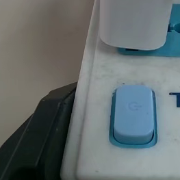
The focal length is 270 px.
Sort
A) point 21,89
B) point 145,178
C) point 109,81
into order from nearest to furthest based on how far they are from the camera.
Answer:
point 145,178
point 109,81
point 21,89

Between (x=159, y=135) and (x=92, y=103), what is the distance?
0.022 meters

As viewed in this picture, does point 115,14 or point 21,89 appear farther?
point 21,89

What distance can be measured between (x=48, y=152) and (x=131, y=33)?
46 millimetres

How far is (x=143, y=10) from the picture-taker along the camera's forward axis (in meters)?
0.081

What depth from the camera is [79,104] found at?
0.274 ft

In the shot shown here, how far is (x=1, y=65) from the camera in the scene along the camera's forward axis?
139 mm

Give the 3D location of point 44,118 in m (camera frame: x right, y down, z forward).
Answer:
(-0.012, 0.007, 0.076)

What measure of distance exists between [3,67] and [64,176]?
8.4 centimetres

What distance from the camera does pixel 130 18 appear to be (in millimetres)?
84

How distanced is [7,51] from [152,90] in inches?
3.53

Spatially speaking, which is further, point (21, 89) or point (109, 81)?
point (21, 89)

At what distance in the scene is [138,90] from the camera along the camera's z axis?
8.0 cm

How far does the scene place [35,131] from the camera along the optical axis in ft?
0.234

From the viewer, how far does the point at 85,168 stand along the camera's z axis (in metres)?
0.070

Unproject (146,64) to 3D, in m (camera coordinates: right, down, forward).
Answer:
(0.019, -0.009, 0.091)

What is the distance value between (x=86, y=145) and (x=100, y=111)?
1.1cm

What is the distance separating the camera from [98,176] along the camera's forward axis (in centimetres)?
6.8

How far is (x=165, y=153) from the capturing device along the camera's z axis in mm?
71

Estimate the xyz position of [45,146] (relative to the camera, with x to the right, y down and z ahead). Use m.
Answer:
(-0.010, 0.013, 0.067)

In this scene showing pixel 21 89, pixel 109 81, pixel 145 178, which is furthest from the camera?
pixel 21 89
